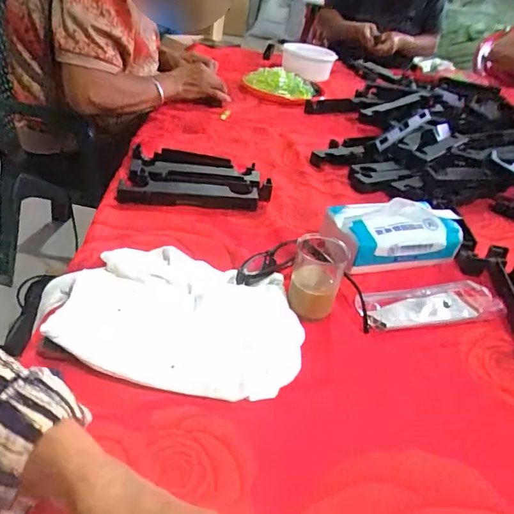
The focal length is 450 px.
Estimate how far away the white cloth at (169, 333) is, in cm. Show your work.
Opposite edges: (42, 294), (301, 359)
True span ≈ 26.0 cm
Span in pixels = √((301 − 42)² + (359 − 294)²) = 267 px
Distance = focal length × true span / span in pixels = 450 × 26.0 / 267 = 43.8 cm
